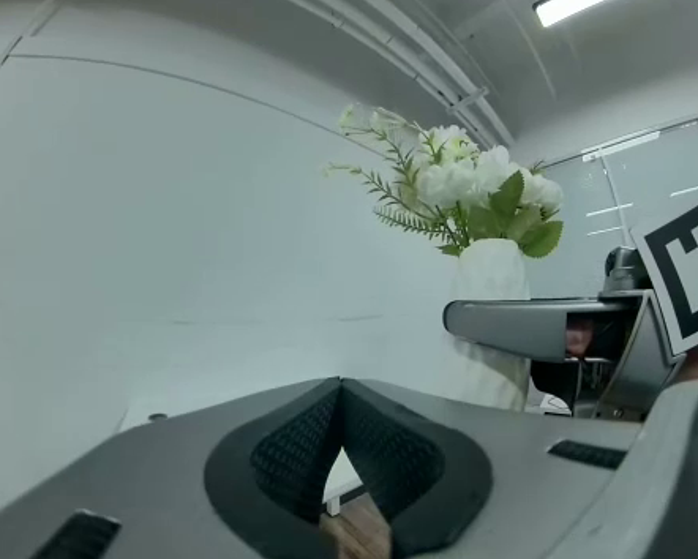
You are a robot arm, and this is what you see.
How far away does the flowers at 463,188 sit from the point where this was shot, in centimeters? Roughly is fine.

17 centimeters.

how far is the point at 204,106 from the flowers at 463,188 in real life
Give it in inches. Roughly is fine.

55 inches.

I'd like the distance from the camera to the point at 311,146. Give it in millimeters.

1324 millimeters.

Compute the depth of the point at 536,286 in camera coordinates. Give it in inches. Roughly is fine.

83 inches.

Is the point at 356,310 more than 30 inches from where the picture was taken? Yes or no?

Yes.

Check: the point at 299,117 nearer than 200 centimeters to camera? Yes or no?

Yes.

